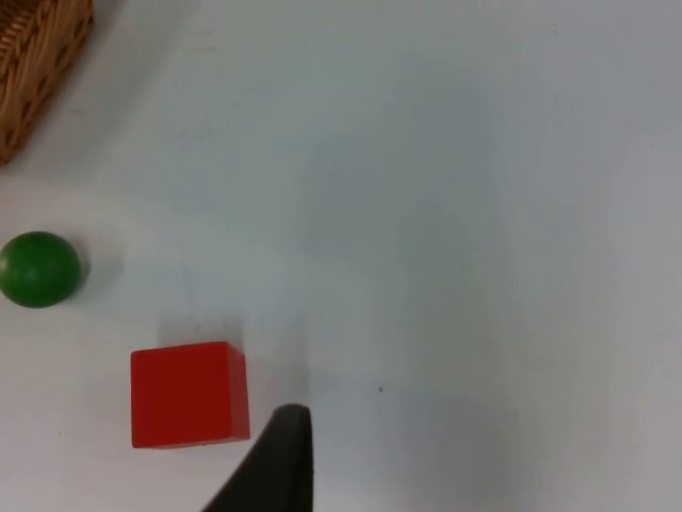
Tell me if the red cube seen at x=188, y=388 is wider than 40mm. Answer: yes
